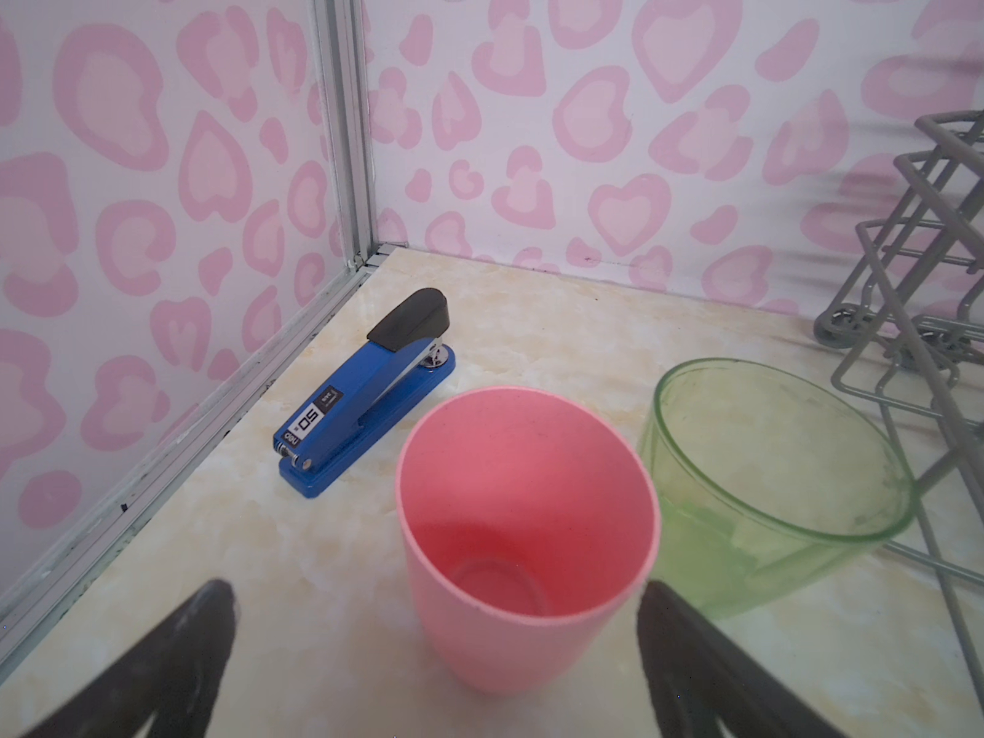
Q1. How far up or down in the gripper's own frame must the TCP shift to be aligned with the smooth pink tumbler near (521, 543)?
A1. 2.8 inches down

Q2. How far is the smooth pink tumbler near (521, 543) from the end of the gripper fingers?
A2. 4.6 inches

